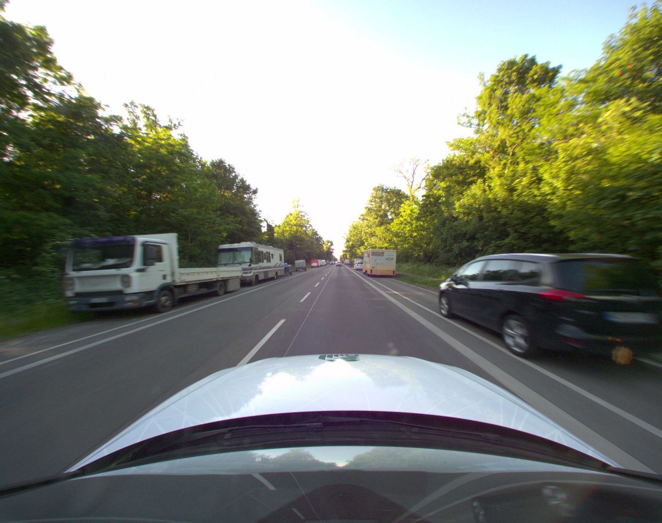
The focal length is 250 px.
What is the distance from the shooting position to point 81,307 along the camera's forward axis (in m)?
7.44

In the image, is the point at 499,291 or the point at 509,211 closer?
the point at 499,291

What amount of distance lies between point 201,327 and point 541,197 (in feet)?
55.8

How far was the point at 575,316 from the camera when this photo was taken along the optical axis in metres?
3.31

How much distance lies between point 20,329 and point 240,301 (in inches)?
225

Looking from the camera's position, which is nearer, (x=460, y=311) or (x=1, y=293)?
(x=460, y=311)

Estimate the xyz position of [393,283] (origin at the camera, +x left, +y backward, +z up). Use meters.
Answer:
(-4.00, -17.24, -1.58)

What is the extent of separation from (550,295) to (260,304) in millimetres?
8183

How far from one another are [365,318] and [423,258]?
30.6 meters

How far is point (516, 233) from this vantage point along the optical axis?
14.0 m

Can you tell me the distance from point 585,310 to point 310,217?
74.4 m

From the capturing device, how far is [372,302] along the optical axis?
904 cm

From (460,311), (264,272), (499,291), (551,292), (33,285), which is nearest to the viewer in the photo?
(551,292)

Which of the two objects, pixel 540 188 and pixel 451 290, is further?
pixel 540 188

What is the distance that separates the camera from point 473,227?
16347 mm

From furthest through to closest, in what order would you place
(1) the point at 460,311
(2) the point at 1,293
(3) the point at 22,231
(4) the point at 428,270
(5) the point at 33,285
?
(4) the point at 428,270, (3) the point at 22,231, (5) the point at 33,285, (2) the point at 1,293, (1) the point at 460,311

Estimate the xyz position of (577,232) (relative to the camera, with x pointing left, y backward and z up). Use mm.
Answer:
(-11075, -11323, 1236)

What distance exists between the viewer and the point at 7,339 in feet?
19.2

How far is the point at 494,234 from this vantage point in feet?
50.8

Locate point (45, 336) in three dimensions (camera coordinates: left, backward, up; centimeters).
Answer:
(698, -595, -182)

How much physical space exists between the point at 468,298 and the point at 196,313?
7818mm

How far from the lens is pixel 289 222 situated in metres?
73.1

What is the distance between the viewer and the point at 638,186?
8.49 metres
